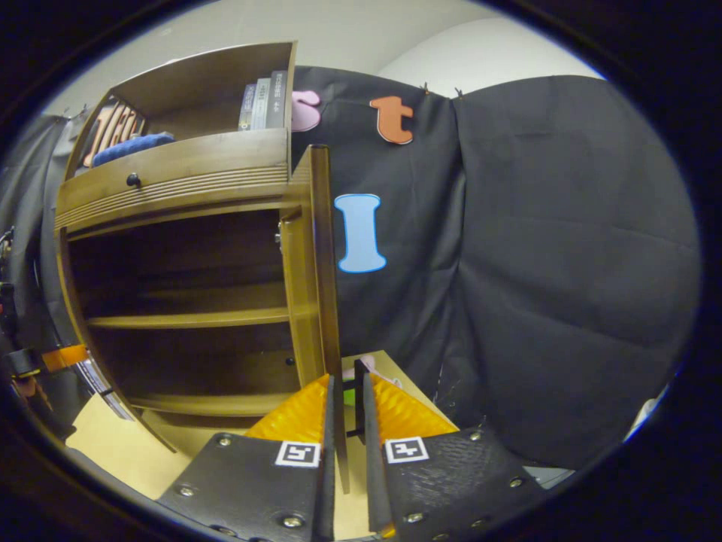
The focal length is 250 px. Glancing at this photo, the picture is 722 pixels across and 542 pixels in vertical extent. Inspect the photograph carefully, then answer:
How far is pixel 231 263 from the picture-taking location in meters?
0.67

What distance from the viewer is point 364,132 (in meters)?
0.82

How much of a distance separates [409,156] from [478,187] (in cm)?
31.7

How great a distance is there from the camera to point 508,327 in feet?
2.56

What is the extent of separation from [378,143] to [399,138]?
0.348 ft

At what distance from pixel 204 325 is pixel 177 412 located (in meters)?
0.37

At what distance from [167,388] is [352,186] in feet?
3.32

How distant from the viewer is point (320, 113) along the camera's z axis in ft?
2.50

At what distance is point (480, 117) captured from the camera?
0.74 meters

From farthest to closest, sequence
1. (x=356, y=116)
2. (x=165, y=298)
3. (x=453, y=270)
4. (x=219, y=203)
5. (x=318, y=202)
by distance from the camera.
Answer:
(x=453, y=270) > (x=356, y=116) > (x=165, y=298) > (x=219, y=203) > (x=318, y=202)

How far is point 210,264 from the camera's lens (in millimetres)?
644

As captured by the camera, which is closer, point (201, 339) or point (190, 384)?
point (190, 384)

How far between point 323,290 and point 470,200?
98.6cm

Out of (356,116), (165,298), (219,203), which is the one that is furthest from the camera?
(356,116)

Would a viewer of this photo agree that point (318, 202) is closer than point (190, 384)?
Yes

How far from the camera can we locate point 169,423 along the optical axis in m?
0.41

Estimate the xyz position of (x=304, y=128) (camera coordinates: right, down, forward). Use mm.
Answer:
(-204, -624, 760)

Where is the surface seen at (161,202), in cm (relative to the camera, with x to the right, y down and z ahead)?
(-32.7, -13.3, 28.4)

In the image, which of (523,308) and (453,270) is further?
(453,270)

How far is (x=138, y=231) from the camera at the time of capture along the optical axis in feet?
1.73

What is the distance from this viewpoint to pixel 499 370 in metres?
0.81

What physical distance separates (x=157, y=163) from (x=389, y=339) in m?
1.05

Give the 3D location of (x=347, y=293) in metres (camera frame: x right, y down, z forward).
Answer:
(-0.052, 0.098, 0.906)
